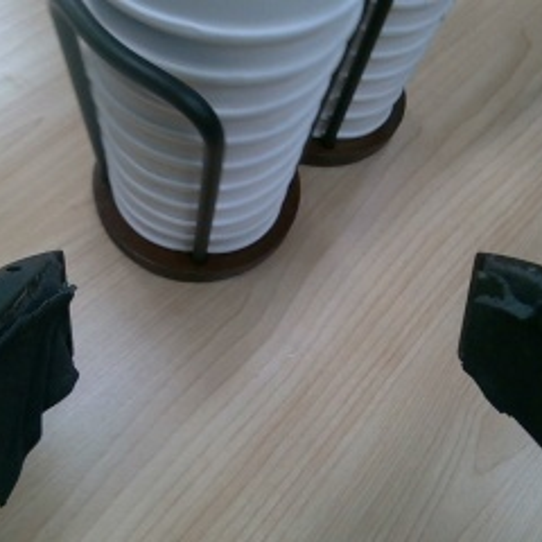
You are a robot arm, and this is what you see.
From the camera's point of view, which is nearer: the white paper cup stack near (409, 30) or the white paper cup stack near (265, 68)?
The white paper cup stack near (265, 68).
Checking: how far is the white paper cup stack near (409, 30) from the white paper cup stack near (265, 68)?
118 mm.
